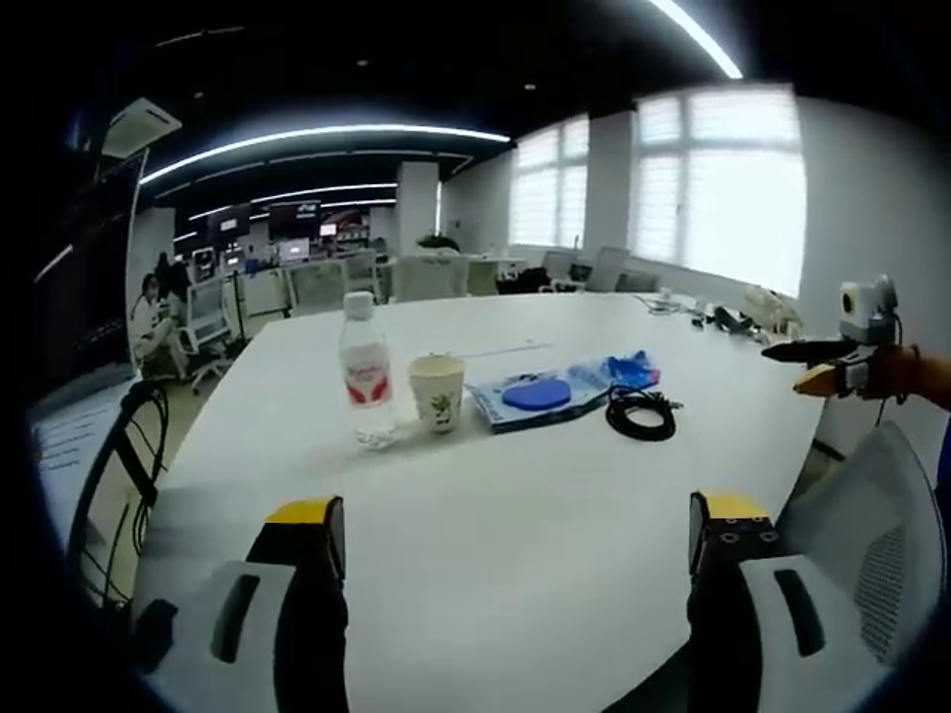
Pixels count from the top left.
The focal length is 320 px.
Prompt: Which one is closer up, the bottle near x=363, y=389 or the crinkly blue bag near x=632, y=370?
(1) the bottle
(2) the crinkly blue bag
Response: 1

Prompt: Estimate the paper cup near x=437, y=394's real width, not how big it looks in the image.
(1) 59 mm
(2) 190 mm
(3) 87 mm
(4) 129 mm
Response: 1

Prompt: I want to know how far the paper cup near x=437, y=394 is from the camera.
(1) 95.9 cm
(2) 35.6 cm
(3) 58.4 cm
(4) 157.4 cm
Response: 2

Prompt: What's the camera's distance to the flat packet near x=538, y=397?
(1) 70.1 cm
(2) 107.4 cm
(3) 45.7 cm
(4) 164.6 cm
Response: 3

